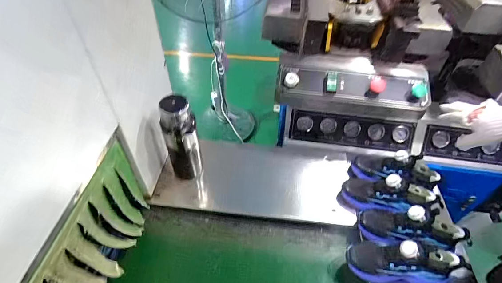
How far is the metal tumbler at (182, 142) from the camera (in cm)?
70.2
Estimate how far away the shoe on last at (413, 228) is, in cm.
61.4
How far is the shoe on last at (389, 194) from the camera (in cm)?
68.0
